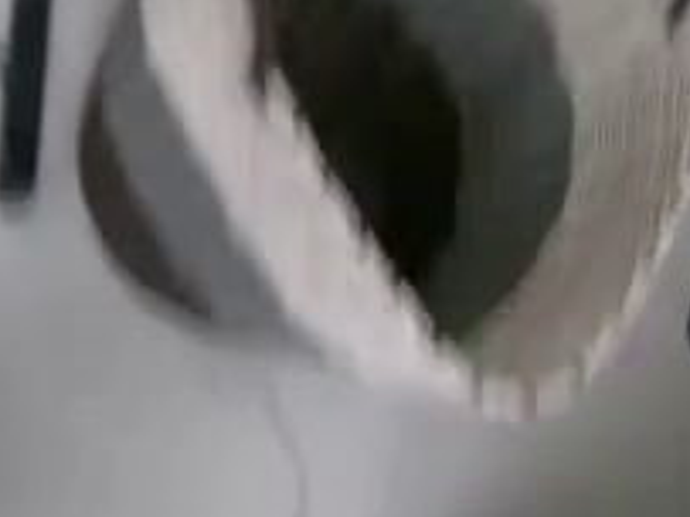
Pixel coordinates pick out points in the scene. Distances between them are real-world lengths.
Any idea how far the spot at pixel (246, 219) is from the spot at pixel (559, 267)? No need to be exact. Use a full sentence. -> As the crow flies, the spot at pixel (246, 219) to the spot at pixel (559, 267) is 23cm.
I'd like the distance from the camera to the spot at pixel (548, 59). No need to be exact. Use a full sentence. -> The depth at the spot at pixel (548, 59) is 88cm.
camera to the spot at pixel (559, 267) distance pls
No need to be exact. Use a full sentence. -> Looking through the camera, the spot at pixel (559, 267) is about 80cm away.
